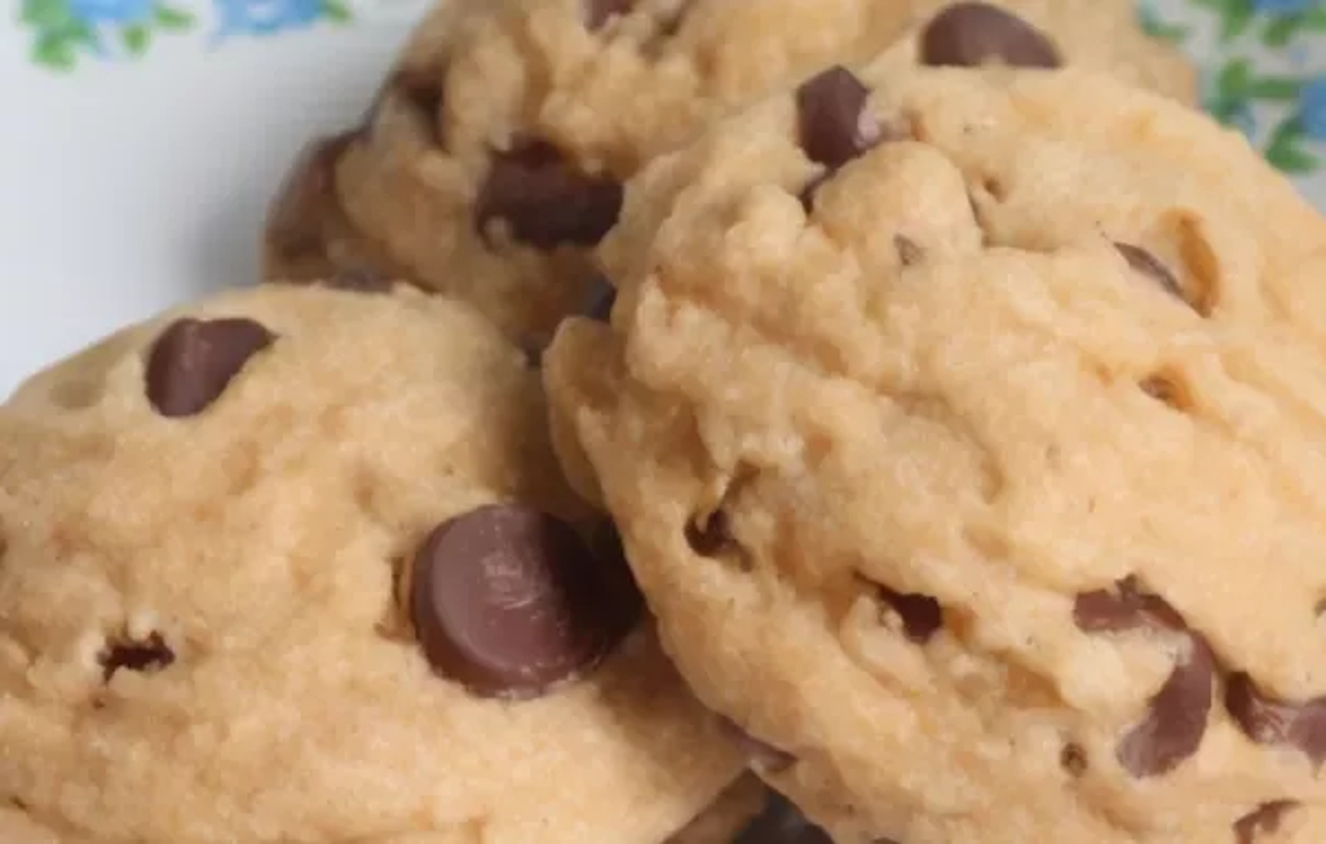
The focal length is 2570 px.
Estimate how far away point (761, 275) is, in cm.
11.6
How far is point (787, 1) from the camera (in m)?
0.14
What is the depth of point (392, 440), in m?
0.12
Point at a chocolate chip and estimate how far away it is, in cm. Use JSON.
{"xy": [513, 602], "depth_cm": 11.8}
